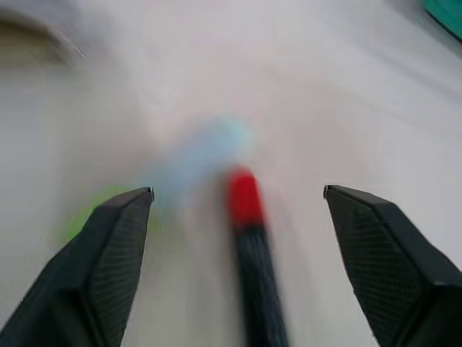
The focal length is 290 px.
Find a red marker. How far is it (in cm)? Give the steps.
Pixel: (245, 217)
Opposite edges: (236, 261), (270, 256)
Apparent span = sqrt((270 - 236)**2 + (261 - 256)**2) = 34 px
Actual span ~ 1.7 cm
Distance = focal length * actual span / apparent span = 290 * 1.7 / 34 = 14.5 cm
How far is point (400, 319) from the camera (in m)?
0.06
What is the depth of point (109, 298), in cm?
6.3
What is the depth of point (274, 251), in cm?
14.4
